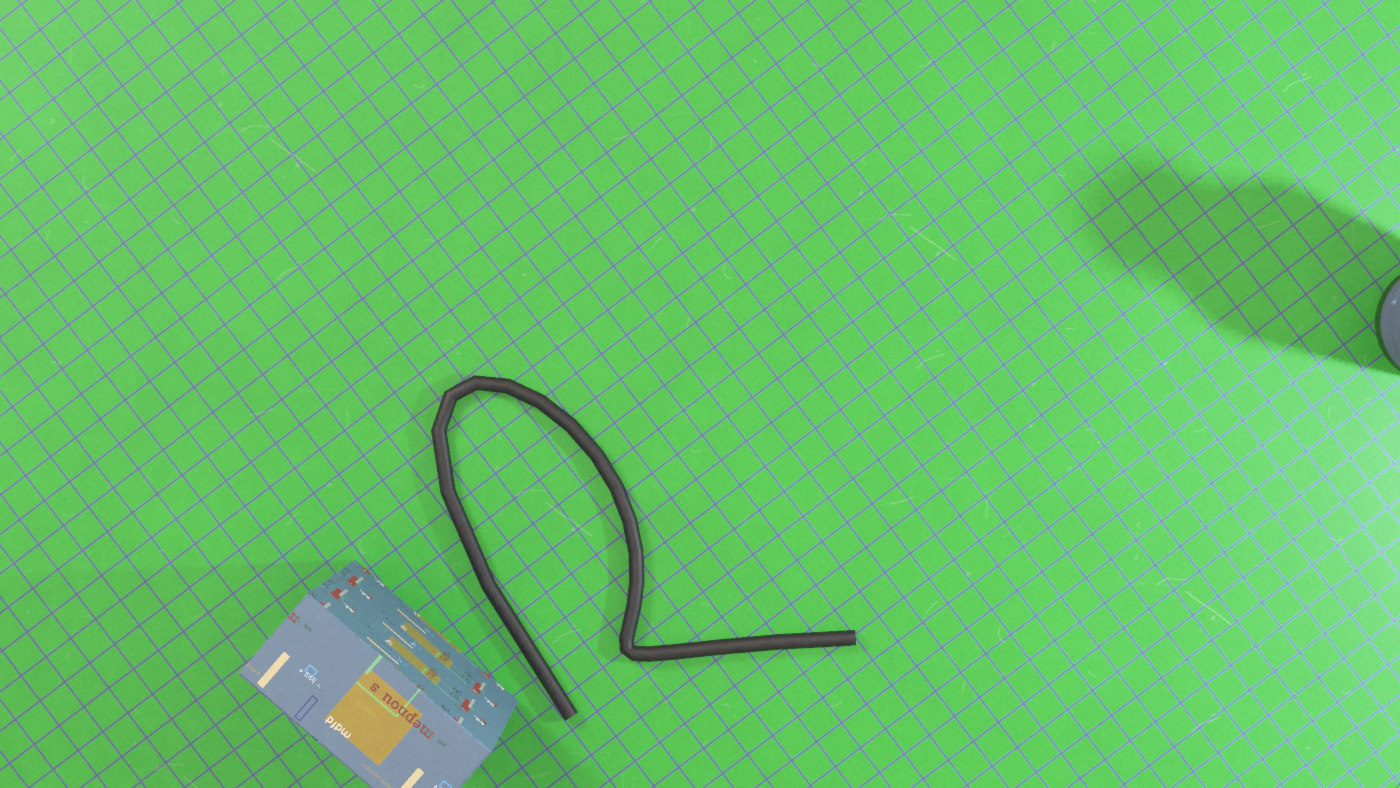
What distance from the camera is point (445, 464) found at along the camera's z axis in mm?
1630

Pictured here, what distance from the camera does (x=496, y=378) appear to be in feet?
5.349

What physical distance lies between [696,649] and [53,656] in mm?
265

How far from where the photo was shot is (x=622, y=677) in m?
1.638

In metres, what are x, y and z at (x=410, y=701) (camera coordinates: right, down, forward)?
(-0.106, 0.112, 1.458)

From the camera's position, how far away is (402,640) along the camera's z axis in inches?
60.45

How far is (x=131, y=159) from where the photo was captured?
1.634 metres

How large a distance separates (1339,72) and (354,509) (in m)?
0.441

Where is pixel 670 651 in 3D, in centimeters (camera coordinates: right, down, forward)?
(-1.2, 10.5, 163.1)

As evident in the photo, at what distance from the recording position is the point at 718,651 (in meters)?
1.632

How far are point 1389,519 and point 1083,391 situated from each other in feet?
0.446

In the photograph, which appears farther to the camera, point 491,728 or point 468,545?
point 468,545

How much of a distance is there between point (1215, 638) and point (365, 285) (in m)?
0.378

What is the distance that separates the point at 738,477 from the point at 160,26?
300 mm

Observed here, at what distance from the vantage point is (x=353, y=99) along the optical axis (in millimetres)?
1633

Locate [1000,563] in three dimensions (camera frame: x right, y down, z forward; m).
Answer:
(0.123, 0.070, 1.635)

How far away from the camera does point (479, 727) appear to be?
148.8cm

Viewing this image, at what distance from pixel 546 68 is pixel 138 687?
30.5 centimetres

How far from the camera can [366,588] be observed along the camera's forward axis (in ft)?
5.206

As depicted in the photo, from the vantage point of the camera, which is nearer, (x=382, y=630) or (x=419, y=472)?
(x=382, y=630)
